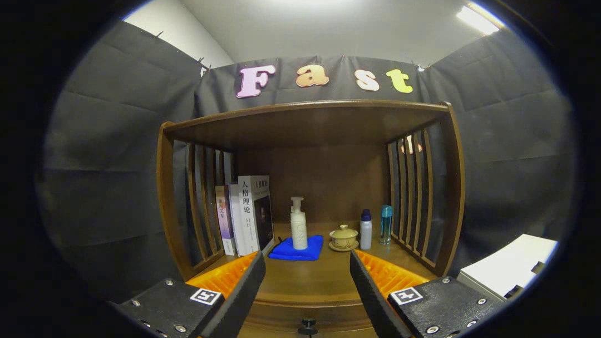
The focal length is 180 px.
The countertop @ (307, 277) is at a depth of 13.1 in.
Measured in 3D, the distance from the surface at (208, 65) to the countertop @ (307, 277) is 70.8 in.
The image puts the surface at (208, 65) at a depth of 47.5 in.
The surface at (212, 71) sits 44.1 in from the camera.
